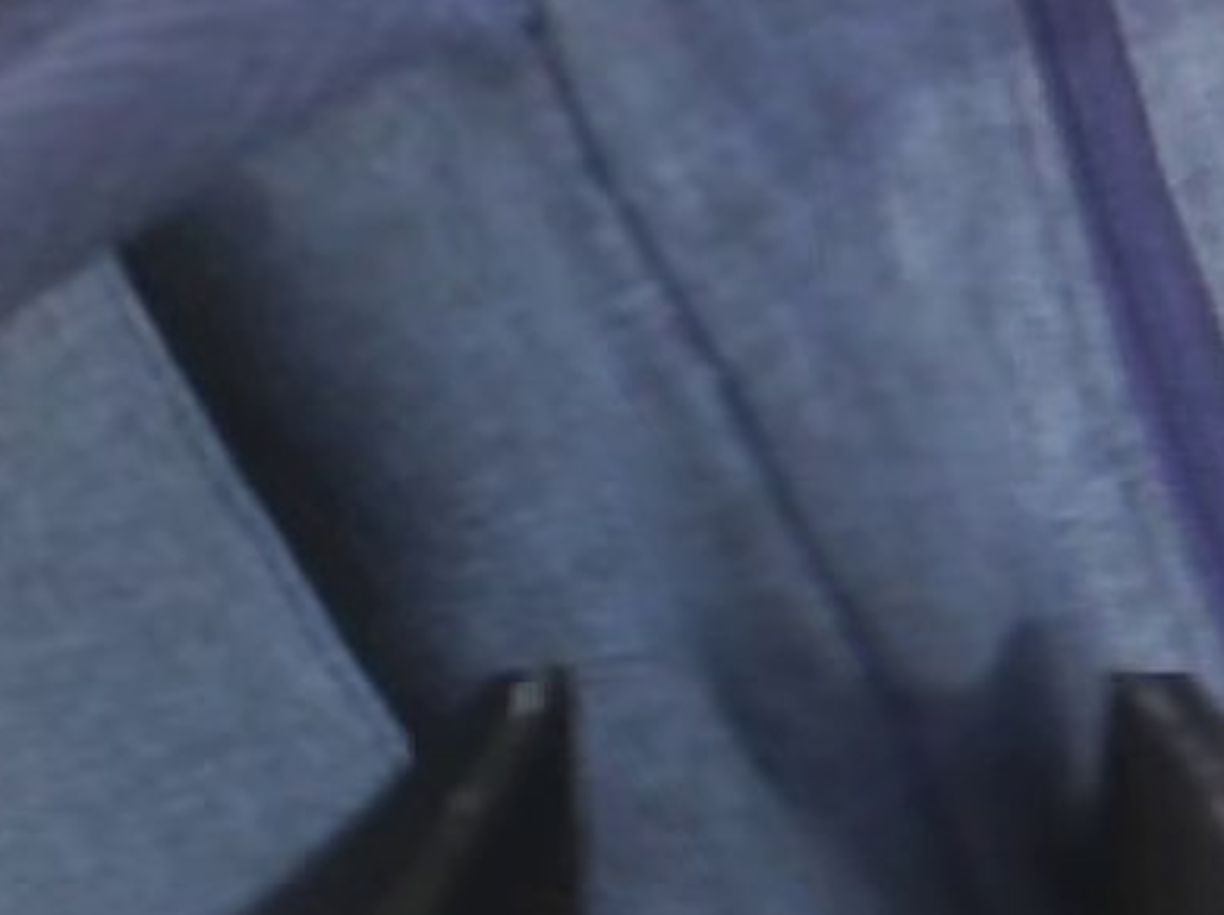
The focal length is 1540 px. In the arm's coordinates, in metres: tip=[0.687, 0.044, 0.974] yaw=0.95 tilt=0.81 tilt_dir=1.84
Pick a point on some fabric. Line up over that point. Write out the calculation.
Fabric: at (652, 344)
Where the gripper would land: (844, 837)
Offset right in the picture: about -0.023 m
Offset up in the picture: about 0.034 m
Picture right, in the arm's axes = (cos(yaw), sin(yaw)) = (cos(0.95), sin(0.95)) = (0.582, 0.813)
Picture up, in the arm's axes = (-sin(yaw), cos(yaw)) = (-0.813, 0.582)
Move = offset right * picture right + offset up * picture up = -0.023 * (0.582, 0.813) + 0.034 * (-0.813, 0.582) = (-0.041, 0.001) m
Target = tip + move = (0.687, 0.044) + (-0.041, 0.001) = (0.646, 0.045) m
Distance to move = sqrt((-0.041)^2 + 0.001^2) = 0.041 m
Already lined up (within 0.02 m)? 0.041 >= 0.02, so no
